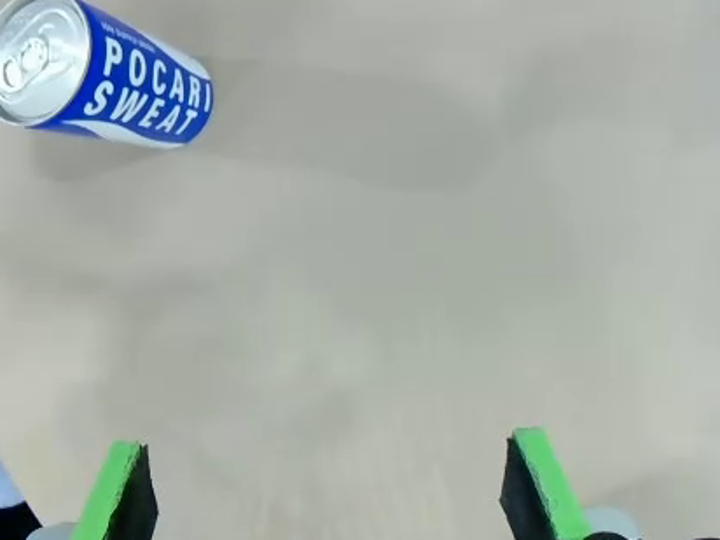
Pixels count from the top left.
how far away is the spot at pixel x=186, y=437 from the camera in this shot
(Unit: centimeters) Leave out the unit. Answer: 34.8
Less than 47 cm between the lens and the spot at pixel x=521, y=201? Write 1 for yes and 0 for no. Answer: 1
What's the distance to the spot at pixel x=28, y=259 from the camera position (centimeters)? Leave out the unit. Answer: 34.9
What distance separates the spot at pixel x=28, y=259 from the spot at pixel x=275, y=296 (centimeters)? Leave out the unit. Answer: 15.8
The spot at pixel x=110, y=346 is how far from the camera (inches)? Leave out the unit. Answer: 13.7
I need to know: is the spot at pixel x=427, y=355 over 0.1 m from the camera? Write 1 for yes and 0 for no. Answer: 1
